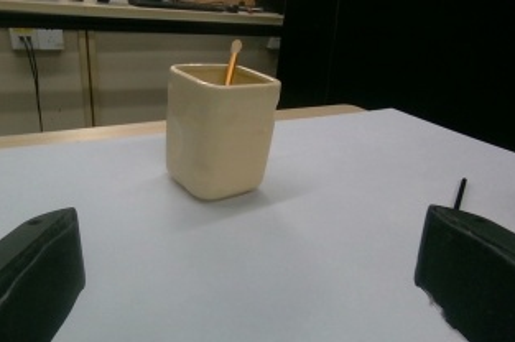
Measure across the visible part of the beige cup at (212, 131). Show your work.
True size ≈ 9.8 cm
Edge pixels: (166, 127), (270, 137)
Size in the image = √((270 − 166)² + (137 − 127)²) = 104 px
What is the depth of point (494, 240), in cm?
6.6
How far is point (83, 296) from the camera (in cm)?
22.6
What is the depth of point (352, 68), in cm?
138.4
